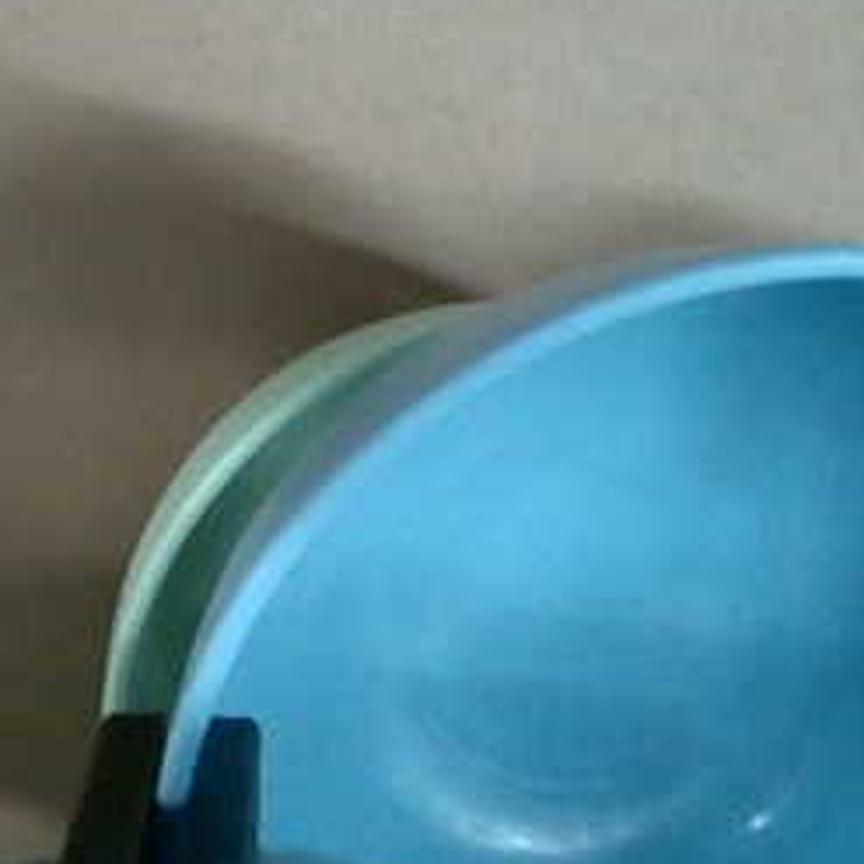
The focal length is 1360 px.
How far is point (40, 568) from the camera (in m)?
0.251
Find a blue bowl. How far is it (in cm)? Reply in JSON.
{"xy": [823, 624], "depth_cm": 19.3}
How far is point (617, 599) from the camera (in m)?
0.195
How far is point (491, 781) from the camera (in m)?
0.199
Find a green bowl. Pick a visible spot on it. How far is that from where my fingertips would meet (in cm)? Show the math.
Where the fingertips would meet: pixel (177, 846), depth ≈ 16.4 cm
Green bowl: pixel (271, 425), depth ≈ 20.5 cm
Forward = object depth - fingertip depth = 20.5 - 16.4 = 4.1 cm
Right of the fingertips ≈ 1.2 cm
Down from the fingertips ≈ -4.8 cm
Total distance = √(forward² + right² + down²) = √(4.1² + 1.2² + (-4.8)²) = 6.4 cm
